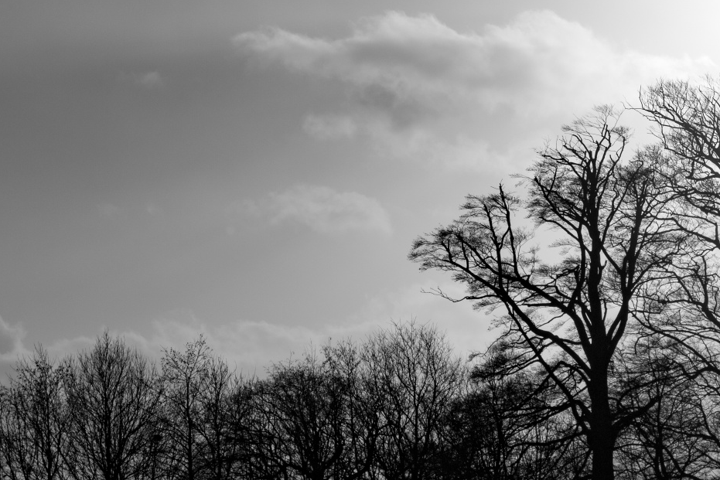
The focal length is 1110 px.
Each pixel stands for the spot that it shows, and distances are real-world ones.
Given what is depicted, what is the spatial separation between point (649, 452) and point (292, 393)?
93.5ft

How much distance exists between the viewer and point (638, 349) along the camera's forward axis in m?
28.5

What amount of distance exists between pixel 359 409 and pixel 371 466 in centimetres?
344

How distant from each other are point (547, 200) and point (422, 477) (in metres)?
12.8

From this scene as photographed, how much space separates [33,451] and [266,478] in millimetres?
14820

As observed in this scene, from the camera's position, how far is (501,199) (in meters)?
30.1

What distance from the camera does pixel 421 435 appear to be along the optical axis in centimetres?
5460

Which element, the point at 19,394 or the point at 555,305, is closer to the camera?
the point at 555,305

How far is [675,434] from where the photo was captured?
28.3m

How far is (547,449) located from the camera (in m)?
28.5

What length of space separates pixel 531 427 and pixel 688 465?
413cm

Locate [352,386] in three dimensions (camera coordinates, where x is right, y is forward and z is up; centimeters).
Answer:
(-38, 5582, -722)

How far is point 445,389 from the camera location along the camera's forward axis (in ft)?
183

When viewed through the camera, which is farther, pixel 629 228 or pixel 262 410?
pixel 262 410

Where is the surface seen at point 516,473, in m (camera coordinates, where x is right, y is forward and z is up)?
(4.20, 30.22, -6.22)

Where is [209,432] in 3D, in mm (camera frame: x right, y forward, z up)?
(-7555, 56630, -9613)

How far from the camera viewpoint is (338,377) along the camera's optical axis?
182 feet

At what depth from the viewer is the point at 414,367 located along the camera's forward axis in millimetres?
56963

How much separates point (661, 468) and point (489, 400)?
191 inches

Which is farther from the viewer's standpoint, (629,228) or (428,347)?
(428,347)

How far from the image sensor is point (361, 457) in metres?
53.6
